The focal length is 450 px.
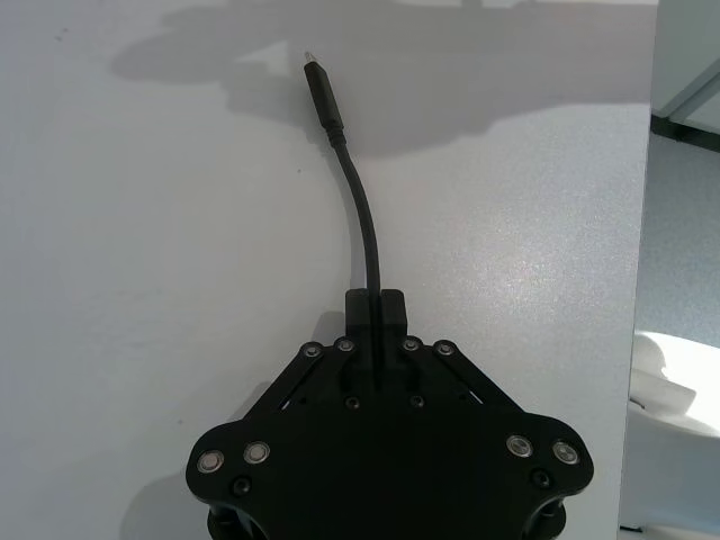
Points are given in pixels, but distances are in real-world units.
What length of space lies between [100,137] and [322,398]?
0.513ft

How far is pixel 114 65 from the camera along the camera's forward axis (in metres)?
0.205

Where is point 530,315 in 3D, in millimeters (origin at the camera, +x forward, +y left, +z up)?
(177, -67, -21)

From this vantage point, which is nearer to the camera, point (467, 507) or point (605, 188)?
point (467, 507)

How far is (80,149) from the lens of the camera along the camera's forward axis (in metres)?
0.193

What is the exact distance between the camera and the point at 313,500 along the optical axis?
0.091 meters

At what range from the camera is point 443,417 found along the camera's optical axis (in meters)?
0.109

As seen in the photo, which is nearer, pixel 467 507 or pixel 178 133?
pixel 467 507

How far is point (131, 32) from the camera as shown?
0.691ft

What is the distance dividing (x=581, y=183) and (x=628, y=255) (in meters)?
0.038

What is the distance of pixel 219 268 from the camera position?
179 mm

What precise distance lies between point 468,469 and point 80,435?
0.143 metres

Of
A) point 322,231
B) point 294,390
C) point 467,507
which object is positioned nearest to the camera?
point 467,507

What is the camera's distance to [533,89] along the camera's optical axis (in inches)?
8.42

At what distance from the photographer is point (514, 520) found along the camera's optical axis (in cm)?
8.7

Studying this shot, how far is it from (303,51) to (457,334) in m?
0.150

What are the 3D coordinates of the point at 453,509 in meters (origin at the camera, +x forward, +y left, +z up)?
(0.089, -0.019, -0.050)

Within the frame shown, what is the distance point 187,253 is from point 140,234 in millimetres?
22

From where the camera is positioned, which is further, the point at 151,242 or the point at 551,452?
the point at 151,242

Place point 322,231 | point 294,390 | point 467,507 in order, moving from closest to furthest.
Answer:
point 467,507, point 294,390, point 322,231

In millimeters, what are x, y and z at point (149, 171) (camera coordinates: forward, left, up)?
(193, 93, 40)

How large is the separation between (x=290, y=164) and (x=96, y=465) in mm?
137

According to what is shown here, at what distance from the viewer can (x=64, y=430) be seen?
0.161 metres
